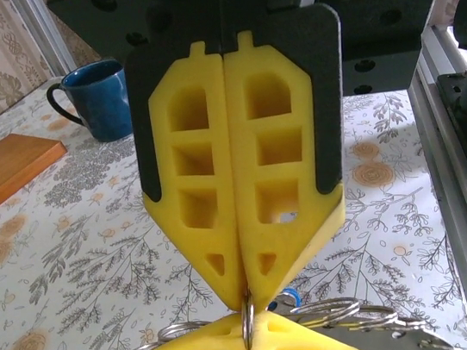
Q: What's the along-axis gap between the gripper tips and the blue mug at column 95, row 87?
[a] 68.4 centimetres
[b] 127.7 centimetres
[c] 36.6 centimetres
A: c
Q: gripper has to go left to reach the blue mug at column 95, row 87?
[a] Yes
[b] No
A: a
